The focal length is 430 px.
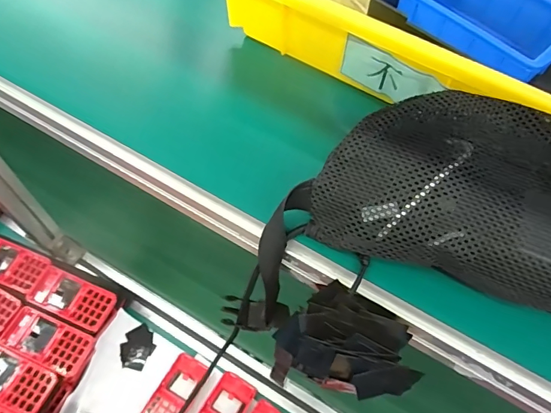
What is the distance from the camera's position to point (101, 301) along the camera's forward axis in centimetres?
69.7

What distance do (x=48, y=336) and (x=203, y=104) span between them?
1.921ft

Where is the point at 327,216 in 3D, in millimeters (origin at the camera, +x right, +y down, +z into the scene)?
(36, 7, 295)

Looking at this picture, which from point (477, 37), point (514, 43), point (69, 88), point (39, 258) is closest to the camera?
point (477, 37)

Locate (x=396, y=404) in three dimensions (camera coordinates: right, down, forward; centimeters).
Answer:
(21.7, 35.4, 76.2)

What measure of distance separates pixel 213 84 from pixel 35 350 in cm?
63.6

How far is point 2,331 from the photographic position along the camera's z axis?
0.662 m

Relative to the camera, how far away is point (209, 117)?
1.014 meters

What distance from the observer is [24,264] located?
2.348 feet

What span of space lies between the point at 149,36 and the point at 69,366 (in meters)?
0.662

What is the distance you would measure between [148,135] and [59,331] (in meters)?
0.493

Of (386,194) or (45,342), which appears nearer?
(386,194)

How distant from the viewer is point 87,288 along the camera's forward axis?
27.79 inches

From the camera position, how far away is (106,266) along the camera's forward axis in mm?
843

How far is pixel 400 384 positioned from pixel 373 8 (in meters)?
0.307

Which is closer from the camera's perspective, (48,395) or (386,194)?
(386,194)

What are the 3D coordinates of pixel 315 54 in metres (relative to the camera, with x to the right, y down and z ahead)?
(0.036, -0.138, 0.390)

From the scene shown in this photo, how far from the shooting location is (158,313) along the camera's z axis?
782mm

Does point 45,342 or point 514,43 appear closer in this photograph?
point 514,43

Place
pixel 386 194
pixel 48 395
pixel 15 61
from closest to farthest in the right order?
pixel 386 194, pixel 48 395, pixel 15 61

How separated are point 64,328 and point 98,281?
13.7cm

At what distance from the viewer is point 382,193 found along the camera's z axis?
277 mm

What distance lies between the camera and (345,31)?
13.90 inches
